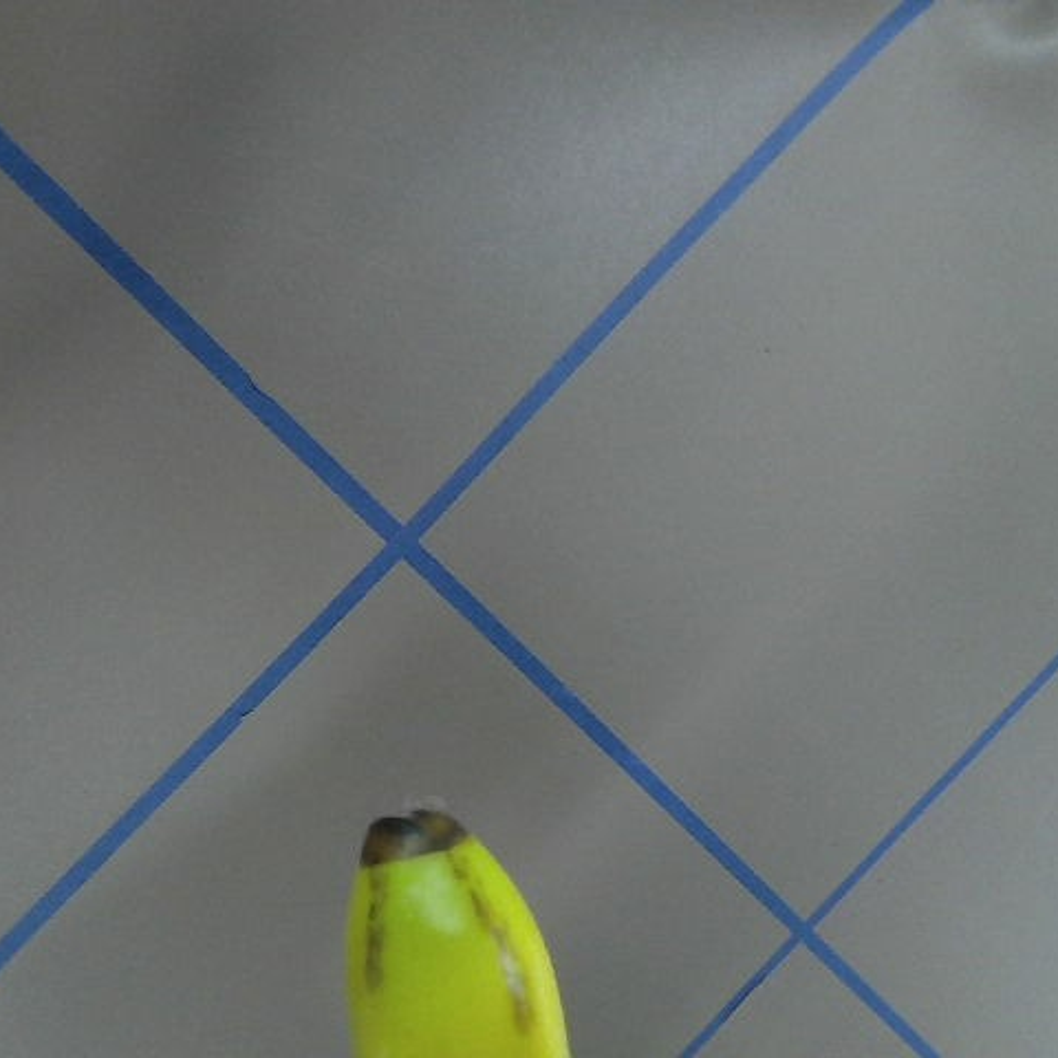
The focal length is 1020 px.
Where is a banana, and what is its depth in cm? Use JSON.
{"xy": [448, 953], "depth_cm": 14.6}
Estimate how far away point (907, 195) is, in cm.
48.6
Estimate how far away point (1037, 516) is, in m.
0.59
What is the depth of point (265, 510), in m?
0.42
